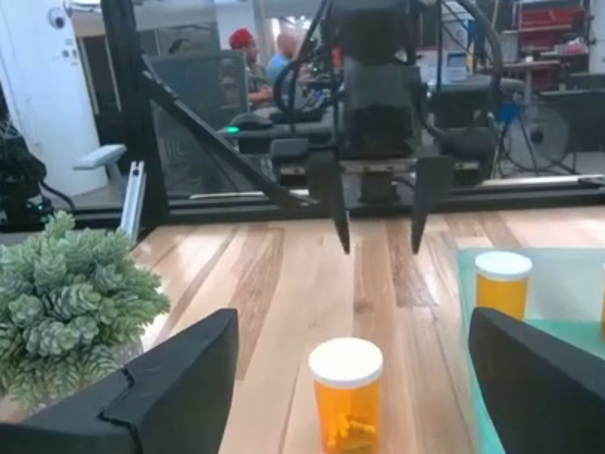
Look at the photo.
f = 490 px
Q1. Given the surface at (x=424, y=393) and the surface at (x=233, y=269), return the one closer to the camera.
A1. surface at (x=424, y=393)

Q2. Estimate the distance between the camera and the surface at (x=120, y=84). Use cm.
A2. 71.7

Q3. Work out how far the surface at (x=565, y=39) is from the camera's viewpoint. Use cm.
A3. 356.4

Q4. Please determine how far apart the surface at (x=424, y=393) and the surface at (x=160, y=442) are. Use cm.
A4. 33.3

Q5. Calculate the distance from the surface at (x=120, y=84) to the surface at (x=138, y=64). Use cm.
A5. 3.9

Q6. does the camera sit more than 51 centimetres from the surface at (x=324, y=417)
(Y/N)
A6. N.

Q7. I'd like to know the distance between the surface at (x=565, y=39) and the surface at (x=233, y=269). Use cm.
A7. 385.9

